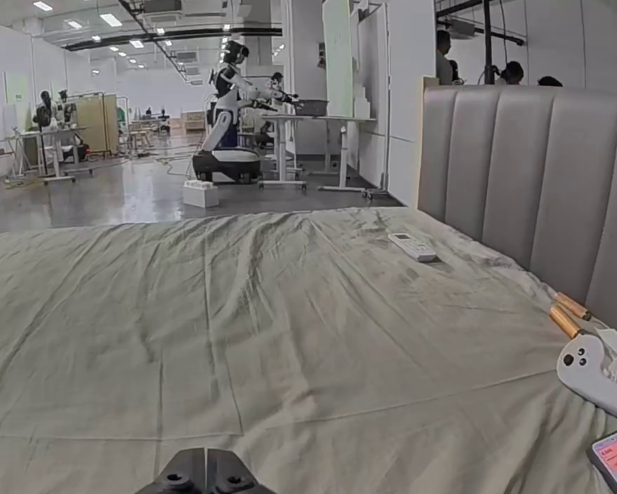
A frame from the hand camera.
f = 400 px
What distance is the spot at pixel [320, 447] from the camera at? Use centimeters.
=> Around 32.2 centimeters.
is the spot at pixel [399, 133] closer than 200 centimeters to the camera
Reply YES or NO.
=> NO
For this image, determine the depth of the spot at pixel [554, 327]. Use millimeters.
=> Close to 538 millimeters.
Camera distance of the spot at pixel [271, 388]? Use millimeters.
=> That's 395 millimeters.
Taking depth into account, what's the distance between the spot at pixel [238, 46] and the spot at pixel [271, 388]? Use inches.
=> Roughly 170.0 inches.
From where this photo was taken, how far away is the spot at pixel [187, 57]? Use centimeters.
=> Around 649.9 centimeters.
